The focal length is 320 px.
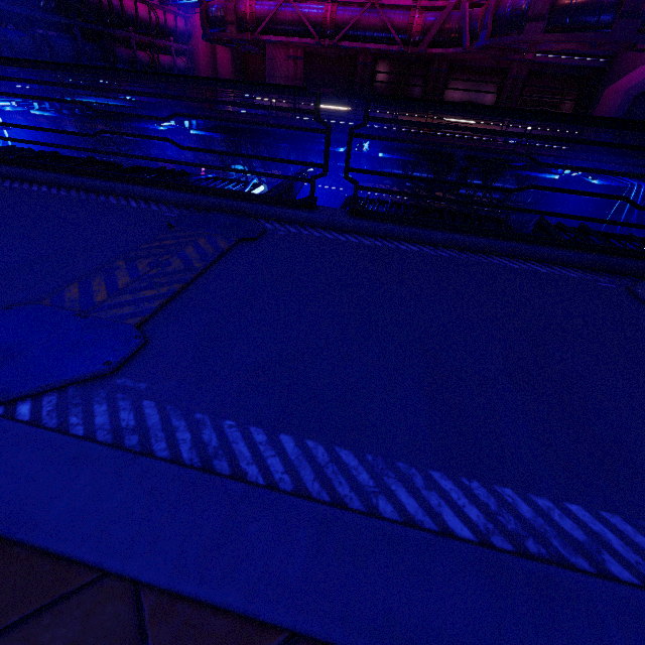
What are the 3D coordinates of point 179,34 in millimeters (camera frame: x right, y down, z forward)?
(-12616, -25455, 28531)

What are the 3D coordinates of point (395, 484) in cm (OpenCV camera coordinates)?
(33, 73, 146)

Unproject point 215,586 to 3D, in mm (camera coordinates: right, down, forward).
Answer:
(-332, 816, 999)

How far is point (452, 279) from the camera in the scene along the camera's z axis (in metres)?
3.18

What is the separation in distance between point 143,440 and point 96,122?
22.0 meters

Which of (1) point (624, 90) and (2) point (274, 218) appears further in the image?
(1) point (624, 90)

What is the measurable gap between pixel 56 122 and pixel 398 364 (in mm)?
23227

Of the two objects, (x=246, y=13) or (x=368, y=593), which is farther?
(x=246, y=13)

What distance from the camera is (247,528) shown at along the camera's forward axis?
1.13m

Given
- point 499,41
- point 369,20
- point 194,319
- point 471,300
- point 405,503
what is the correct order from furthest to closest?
1. point 369,20
2. point 499,41
3. point 471,300
4. point 194,319
5. point 405,503

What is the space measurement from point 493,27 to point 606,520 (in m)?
20.5

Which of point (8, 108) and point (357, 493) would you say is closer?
point (357, 493)

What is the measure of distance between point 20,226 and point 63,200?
949 mm

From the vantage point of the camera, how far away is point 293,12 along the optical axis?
63.0 ft

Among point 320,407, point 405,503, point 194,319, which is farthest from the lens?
point 194,319

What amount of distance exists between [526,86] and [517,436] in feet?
93.7

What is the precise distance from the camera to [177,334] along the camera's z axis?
7.14 ft

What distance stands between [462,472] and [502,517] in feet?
0.73

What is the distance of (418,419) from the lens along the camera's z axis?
176 cm

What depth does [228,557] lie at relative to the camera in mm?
1061

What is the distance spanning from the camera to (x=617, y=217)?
1482 cm

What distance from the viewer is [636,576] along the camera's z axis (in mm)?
1238

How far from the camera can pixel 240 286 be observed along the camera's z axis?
2746 millimetres
